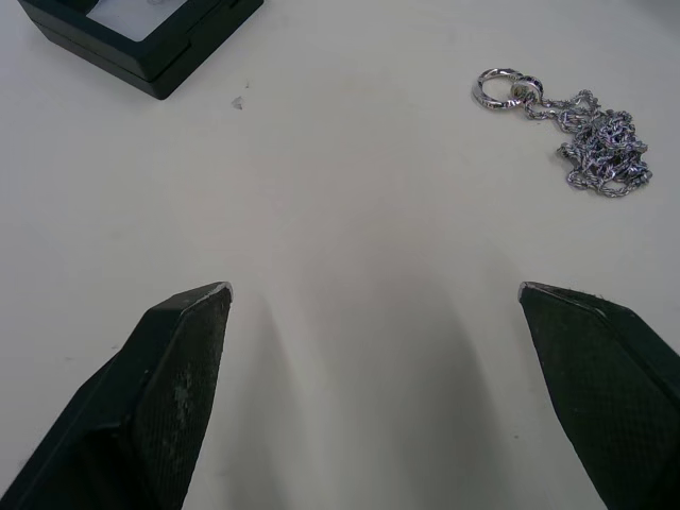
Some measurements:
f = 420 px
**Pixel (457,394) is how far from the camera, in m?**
0.117 meters

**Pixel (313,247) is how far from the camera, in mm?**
138 millimeters

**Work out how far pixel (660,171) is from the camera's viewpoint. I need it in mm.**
144 millimeters

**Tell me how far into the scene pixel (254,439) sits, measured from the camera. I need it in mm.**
115 millimeters

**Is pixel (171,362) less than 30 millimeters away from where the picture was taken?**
no

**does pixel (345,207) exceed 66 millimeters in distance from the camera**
yes

